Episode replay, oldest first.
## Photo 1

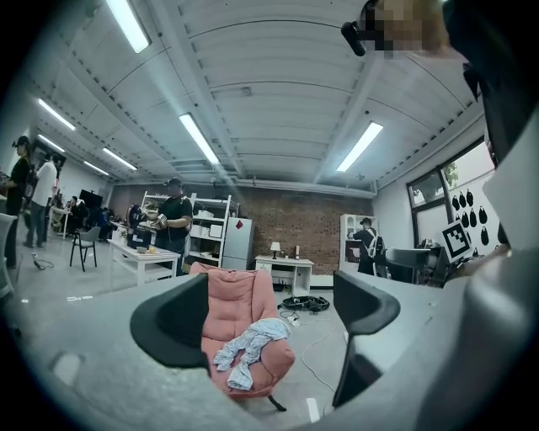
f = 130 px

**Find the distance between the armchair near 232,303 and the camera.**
It's 0.79 m away.

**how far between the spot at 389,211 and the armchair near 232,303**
approx 3.66 m

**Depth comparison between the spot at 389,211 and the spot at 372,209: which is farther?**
It's the spot at 372,209.

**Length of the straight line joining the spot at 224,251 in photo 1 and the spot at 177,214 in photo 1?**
Somewhere around 1.34 m.

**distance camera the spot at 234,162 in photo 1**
Depth: 2.65 m.

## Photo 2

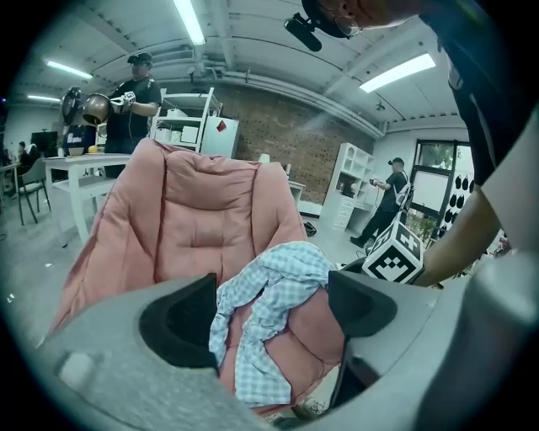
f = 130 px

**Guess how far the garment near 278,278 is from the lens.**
Its depth is about 0.30 m.

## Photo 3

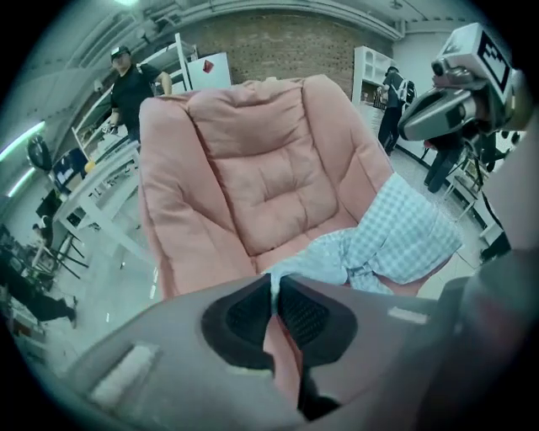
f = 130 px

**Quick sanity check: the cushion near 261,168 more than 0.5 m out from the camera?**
No

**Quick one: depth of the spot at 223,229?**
Roughly 0.28 m from the viewpoint.

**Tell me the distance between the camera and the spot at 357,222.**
0.37 m, roughly.

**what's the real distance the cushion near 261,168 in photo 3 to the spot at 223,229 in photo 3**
Estimated: 0.21 m.

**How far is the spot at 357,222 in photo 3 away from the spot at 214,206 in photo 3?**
approx 0.43 m

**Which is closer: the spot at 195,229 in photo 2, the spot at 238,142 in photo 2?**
I'd say the spot at 195,229 in photo 2.

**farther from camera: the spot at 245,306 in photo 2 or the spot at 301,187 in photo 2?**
My answer is the spot at 301,187 in photo 2.

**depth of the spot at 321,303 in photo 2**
Estimated at 0.24 m.

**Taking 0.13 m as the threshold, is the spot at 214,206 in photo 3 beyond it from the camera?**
Yes

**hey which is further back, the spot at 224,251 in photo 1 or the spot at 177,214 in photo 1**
The spot at 224,251 in photo 1, it's more distant.

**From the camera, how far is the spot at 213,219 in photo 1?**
2.63 m, roughly.

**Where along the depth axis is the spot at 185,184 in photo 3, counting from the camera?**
It's 0.23 m away.

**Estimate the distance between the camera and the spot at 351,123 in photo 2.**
Somewhere near 2.31 m.

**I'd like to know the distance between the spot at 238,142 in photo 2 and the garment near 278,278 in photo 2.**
~2.66 m

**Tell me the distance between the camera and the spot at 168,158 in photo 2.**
It's 0.38 m away.

